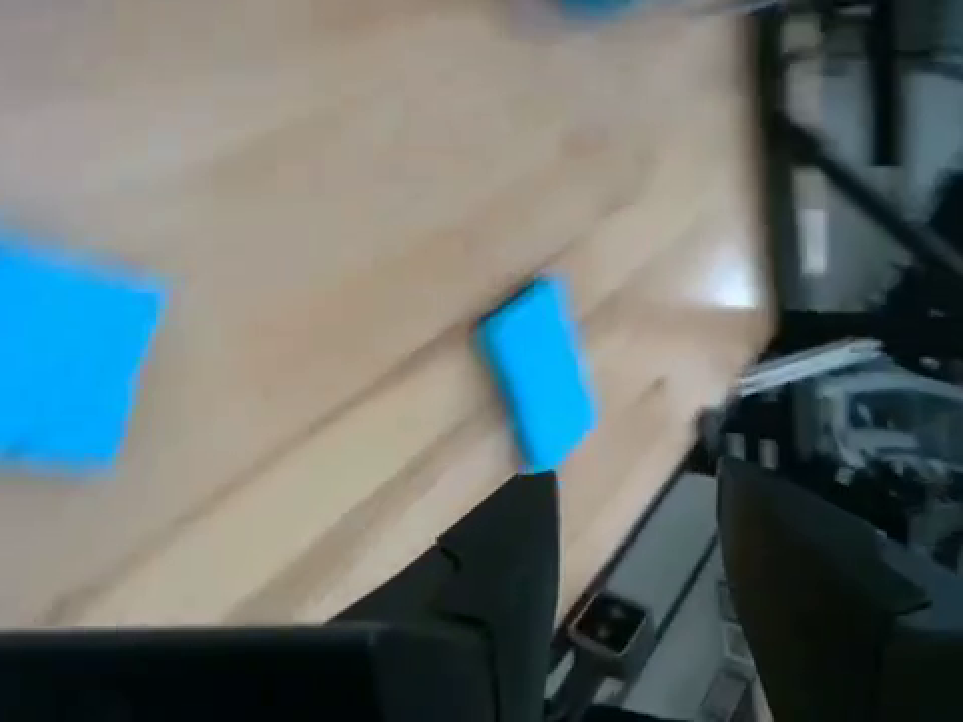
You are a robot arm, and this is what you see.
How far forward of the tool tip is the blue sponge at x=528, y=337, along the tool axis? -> Approx. 25.0 cm
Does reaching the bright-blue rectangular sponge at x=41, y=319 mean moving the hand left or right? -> Left
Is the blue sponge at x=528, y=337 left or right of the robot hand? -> Left
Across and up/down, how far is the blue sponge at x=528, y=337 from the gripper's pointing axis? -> 3.5 cm to the left and 5.3 cm down
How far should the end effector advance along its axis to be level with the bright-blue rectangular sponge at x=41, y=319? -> Approx. 8.3 cm
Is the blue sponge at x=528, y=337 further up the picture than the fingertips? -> Yes
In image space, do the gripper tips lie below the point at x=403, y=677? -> No
